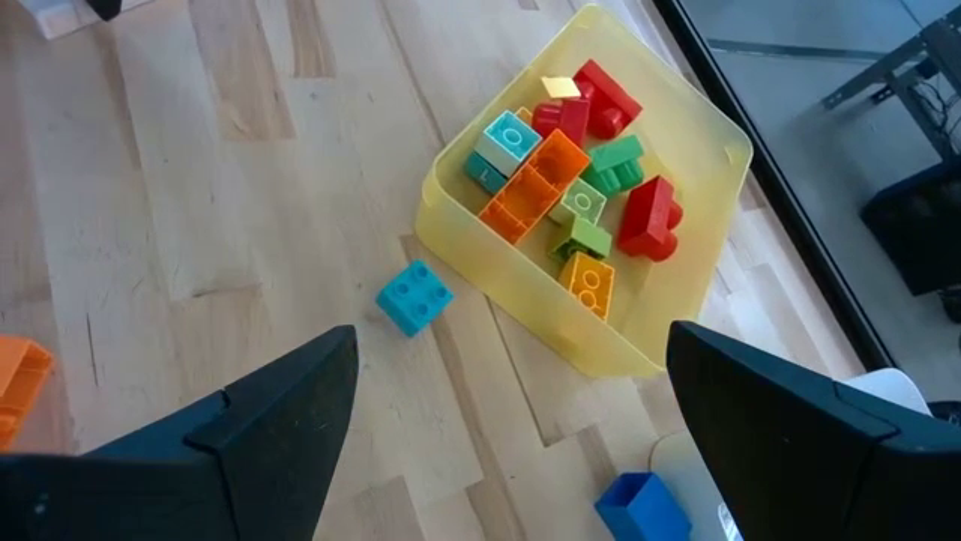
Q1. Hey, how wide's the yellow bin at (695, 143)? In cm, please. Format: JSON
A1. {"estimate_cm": 19}

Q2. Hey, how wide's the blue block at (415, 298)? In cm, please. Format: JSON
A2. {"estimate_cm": 4}

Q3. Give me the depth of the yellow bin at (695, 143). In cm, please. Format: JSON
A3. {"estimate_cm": 43}

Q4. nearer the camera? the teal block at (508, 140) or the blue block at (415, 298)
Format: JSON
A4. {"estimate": "blue block"}

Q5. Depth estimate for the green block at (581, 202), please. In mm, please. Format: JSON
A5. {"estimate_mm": 365}

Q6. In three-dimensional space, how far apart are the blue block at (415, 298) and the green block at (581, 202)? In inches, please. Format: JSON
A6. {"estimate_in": 6}

